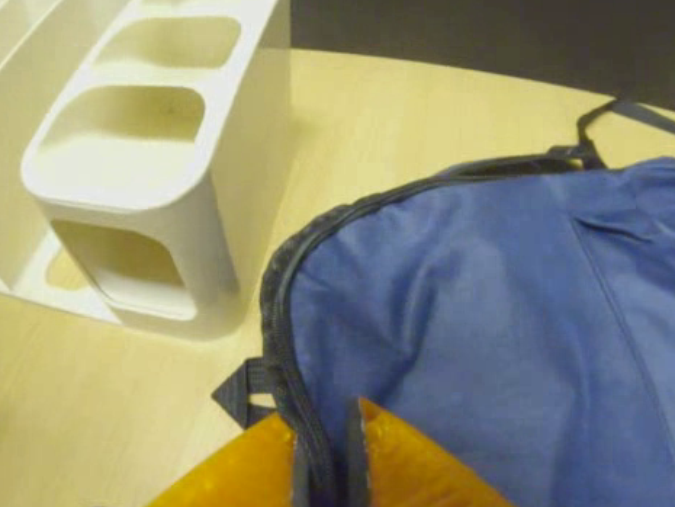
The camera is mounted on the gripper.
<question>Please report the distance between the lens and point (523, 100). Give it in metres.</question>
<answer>I'd estimate 0.524 metres.</answer>
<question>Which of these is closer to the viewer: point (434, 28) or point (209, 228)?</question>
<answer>Closer: point (209, 228)</answer>
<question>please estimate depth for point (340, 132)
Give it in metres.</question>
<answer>I'd estimate 0.479 metres.</answer>
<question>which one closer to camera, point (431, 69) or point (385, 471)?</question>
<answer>Point (385, 471) is nearer.</answer>
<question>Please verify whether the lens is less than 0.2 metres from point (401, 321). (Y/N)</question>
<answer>N.</answer>
